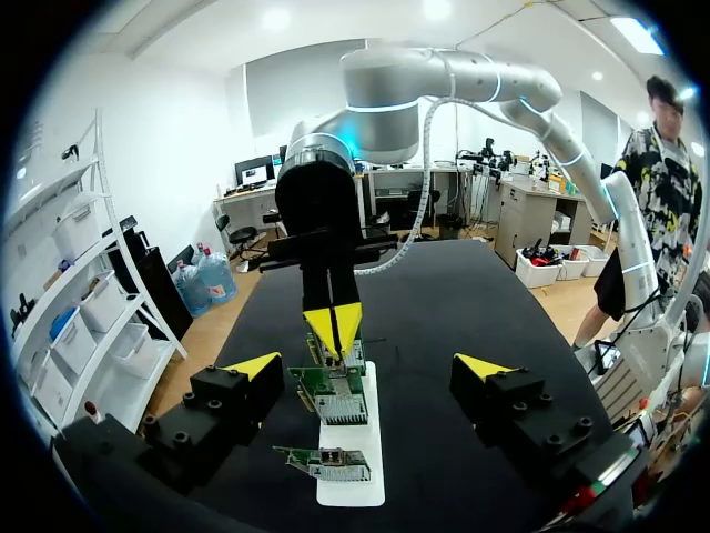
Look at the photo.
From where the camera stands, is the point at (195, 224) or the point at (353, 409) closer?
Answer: point at (353, 409)
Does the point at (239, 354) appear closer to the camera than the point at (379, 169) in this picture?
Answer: Yes.
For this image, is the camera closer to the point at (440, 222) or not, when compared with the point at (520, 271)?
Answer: No.
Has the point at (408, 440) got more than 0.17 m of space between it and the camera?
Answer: Yes.
